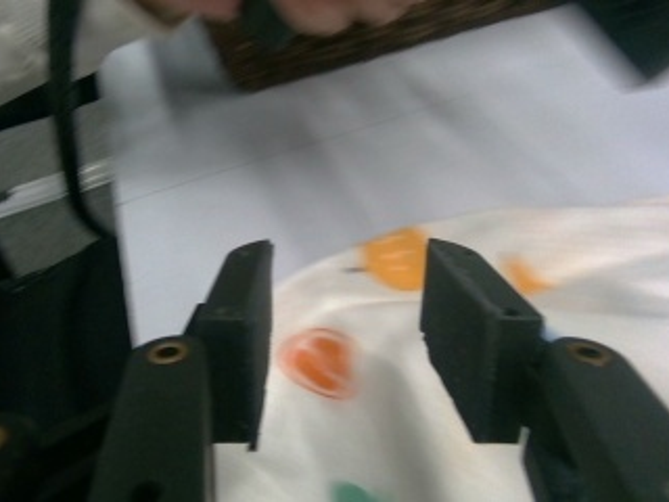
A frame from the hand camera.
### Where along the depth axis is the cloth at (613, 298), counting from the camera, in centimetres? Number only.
18.1

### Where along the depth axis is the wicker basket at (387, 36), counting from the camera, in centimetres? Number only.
27.2

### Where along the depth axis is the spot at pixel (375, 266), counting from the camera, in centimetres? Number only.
19.2

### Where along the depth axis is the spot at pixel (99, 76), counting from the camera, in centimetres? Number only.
28.2

